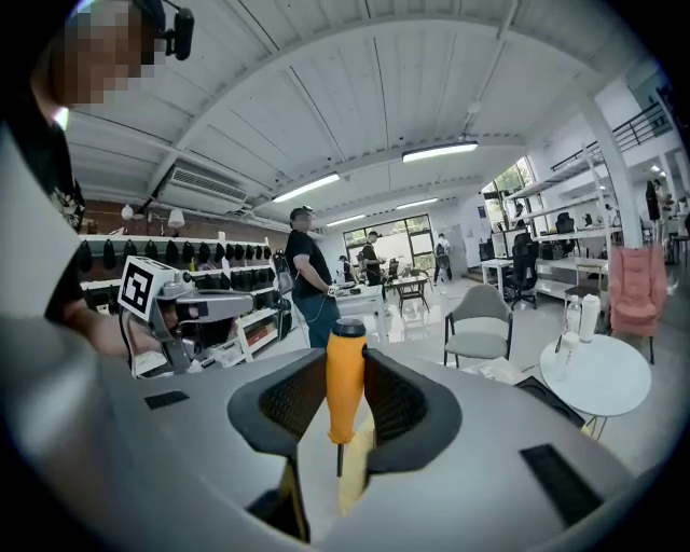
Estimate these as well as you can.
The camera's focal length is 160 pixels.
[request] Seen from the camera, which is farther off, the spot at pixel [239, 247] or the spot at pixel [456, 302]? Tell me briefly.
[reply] Looks like the spot at pixel [456, 302].
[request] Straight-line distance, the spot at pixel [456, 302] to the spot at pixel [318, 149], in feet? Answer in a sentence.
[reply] It's about 12.4 ft.
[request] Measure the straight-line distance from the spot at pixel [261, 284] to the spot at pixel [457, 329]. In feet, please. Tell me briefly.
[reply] ~10.8 ft
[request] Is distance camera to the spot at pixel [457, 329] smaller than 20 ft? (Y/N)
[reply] Y
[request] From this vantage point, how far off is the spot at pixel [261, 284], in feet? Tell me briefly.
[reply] 9.1 ft or so.
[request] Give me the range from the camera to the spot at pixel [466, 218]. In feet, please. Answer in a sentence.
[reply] It's about 15.2 ft away.
